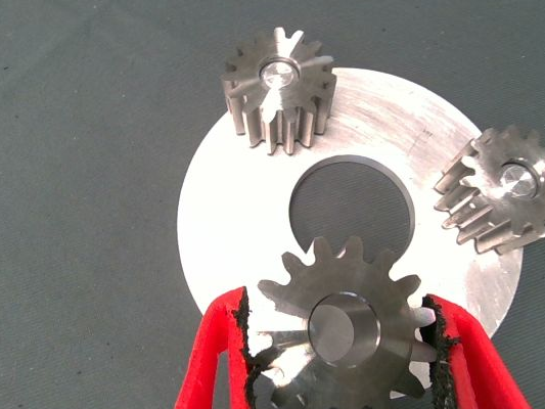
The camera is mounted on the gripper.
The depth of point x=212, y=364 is 8 cm.
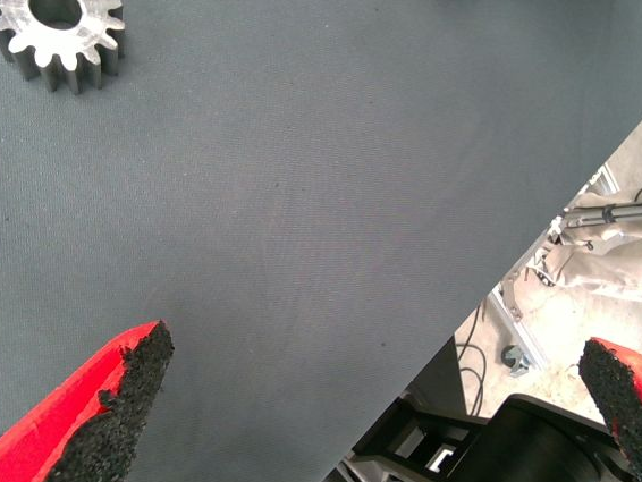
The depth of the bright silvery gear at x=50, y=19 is 16 cm.
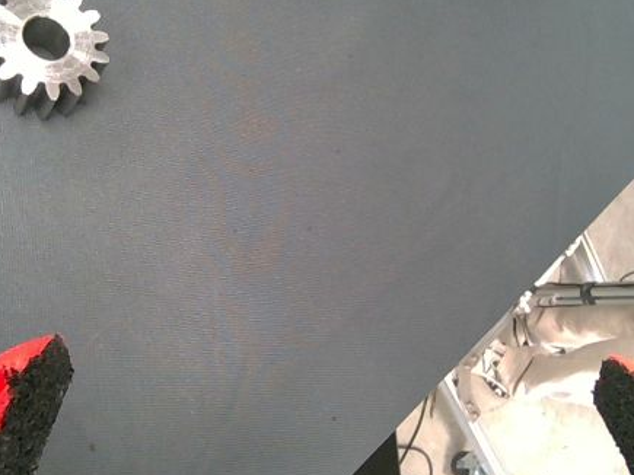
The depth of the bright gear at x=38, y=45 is 20 cm.
